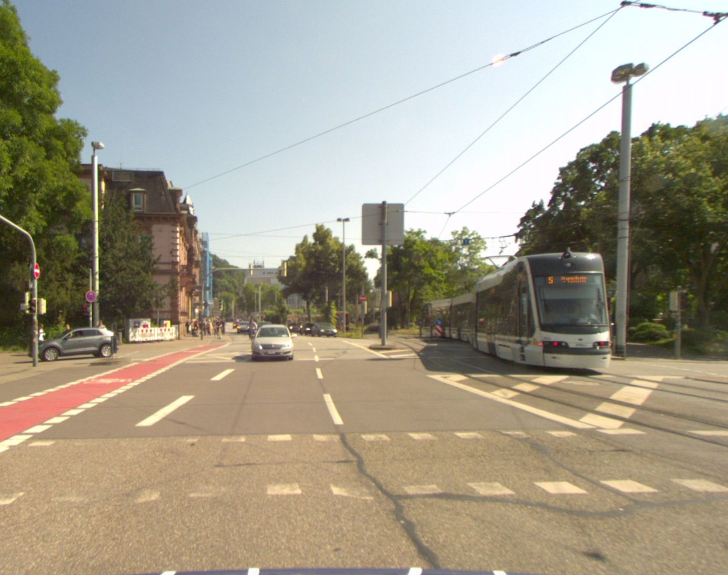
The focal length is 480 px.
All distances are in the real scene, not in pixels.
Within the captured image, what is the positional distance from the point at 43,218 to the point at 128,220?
18.6 ft

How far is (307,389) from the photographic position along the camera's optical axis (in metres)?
12.2

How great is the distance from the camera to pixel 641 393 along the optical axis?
42.1ft

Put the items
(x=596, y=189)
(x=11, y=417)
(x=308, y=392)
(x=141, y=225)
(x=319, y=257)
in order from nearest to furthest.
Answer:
(x=11, y=417)
(x=308, y=392)
(x=141, y=225)
(x=319, y=257)
(x=596, y=189)

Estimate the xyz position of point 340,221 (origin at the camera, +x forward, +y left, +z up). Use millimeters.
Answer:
(51460, 3041, 6796)

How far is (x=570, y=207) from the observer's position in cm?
5156

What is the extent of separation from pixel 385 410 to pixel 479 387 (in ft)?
15.3

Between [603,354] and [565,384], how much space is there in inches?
45.9

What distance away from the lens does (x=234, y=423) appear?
7898 millimetres

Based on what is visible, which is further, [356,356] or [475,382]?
[356,356]

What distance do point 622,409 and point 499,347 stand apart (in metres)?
9.49

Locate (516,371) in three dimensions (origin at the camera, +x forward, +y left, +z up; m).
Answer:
(17.94, -4.93, -2.94)

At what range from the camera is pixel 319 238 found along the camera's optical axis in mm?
57646

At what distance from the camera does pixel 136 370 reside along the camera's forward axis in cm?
1600

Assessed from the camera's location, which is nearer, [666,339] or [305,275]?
[666,339]

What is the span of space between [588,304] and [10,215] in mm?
25244

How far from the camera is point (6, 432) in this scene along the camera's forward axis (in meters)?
6.37

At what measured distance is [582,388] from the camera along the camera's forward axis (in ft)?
44.6

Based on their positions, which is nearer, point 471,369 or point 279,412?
point 279,412

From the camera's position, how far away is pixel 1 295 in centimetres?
2364

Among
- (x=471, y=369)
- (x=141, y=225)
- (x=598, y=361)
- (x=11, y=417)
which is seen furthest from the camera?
(x=141, y=225)

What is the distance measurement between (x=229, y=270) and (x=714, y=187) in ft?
98.1

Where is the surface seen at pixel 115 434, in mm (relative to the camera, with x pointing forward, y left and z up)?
(6499, 3788, -2221)
